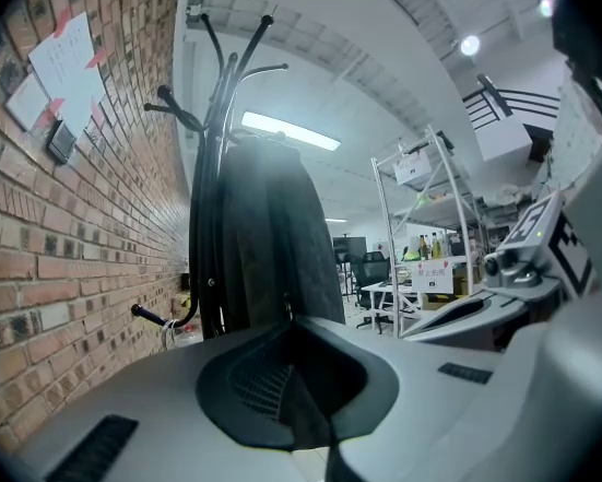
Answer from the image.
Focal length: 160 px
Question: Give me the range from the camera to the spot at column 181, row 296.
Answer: 1.413 m

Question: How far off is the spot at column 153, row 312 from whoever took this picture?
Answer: 0.849 m

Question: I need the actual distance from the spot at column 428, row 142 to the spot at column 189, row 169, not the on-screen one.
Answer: 2.933 m

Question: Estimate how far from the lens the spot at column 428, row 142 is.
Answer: 0.979 m

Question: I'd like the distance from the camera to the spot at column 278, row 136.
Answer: 0.288 m

